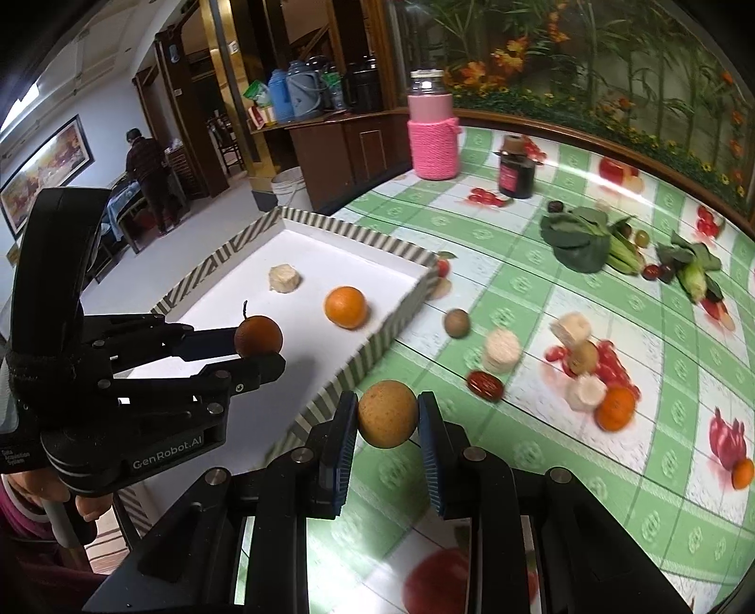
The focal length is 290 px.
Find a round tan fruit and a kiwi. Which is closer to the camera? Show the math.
Round tan fruit: at (388, 414), depth ≈ 10.2 cm
Kiwi: at (457, 322), depth ≈ 21.6 cm
Compare the depths: 10.2 < 21.6
Closer: round tan fruit
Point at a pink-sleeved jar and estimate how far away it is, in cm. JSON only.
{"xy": [433, 137], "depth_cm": 36.4}
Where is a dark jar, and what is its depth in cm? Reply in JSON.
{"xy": [517, 173], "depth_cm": 33.7}
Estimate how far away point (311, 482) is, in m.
0.070
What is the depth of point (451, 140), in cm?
37.2
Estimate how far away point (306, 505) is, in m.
0.063
